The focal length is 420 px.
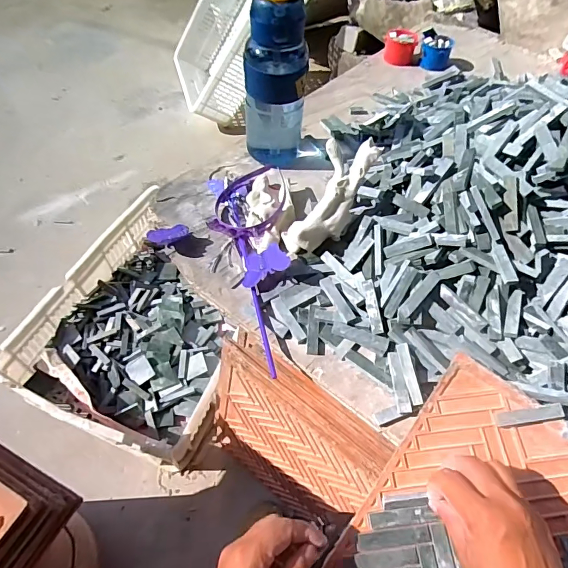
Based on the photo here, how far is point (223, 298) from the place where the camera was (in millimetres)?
503

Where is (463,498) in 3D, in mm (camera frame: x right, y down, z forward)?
(136, 163, 316)

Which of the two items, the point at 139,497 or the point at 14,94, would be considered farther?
the point at 14,94

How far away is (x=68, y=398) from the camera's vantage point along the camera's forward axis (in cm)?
83.6

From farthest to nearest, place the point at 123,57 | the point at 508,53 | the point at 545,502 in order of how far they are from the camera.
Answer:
the point at 123,57 → the point at 508,53 → the point at 545,502

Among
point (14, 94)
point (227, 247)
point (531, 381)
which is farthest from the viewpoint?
point (14, 94)

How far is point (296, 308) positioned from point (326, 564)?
0.835 ft

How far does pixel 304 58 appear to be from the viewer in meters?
0.542

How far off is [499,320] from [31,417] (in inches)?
32.87

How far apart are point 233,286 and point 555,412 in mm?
363

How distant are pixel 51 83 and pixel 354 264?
4.516 ft

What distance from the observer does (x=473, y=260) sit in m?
0.460

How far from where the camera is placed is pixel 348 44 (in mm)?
1197

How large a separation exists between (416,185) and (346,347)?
0.717ft

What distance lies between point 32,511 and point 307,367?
0.987 feet

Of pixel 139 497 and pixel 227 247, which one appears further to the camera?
pixel 139 497

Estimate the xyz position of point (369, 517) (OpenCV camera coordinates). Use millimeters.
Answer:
(76, 207, 371)

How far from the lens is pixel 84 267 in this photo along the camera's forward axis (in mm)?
889

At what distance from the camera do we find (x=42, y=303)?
2.691 feet

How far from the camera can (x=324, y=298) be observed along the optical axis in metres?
0.504

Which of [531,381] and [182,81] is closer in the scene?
[531,381]

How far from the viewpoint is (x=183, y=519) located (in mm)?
787

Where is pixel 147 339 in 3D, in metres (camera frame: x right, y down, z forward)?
(-0.290, 0.119, 0.888)
